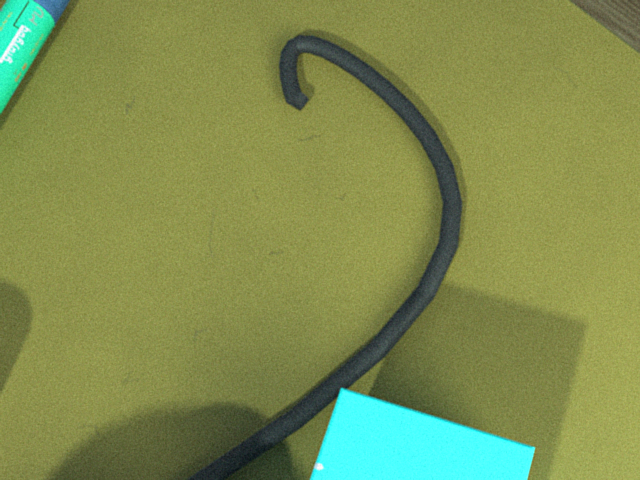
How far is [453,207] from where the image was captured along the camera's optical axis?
0.297m

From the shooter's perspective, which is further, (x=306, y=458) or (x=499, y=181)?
(x=499, y=181)

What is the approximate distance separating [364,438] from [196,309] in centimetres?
8.6

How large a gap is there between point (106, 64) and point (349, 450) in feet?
0.581

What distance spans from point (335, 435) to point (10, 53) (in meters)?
0.181

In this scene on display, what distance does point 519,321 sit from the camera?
28.6 cm

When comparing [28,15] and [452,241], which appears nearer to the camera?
[452,241]

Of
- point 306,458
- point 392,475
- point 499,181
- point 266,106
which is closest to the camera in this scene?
point 392,475

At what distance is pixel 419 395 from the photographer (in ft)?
0.916

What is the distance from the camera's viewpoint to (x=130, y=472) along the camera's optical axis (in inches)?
10.94

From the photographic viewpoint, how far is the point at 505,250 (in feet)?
0.970

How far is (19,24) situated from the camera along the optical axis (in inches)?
12.96

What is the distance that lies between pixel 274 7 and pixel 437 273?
120 millimetres

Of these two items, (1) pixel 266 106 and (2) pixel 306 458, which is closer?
(2) pixel 306 458

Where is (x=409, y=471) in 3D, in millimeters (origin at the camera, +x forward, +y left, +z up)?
(227, -21, -55)

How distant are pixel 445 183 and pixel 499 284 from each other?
0.036 meters

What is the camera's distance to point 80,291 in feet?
0.996

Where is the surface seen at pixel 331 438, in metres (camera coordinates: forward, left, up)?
(0.232, -0.003, -0.048)

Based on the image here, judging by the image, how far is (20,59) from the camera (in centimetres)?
32.9

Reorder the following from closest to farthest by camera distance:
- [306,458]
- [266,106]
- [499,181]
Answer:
[306,458], [499,181], [266,106]

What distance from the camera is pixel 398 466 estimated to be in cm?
22.8

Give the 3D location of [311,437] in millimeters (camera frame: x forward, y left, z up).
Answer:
(277, 2, -57)

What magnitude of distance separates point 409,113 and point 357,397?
0.369ft
